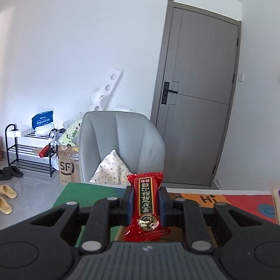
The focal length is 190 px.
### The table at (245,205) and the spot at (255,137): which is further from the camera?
It would be the spot at (255,137).

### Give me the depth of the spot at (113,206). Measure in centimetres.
10.1 centimetres or so.

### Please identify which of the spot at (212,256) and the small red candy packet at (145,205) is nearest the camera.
The spot at (212,256), I think.

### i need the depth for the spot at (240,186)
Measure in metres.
Depth: 1.523 metres.

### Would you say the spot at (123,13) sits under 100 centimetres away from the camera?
Nope

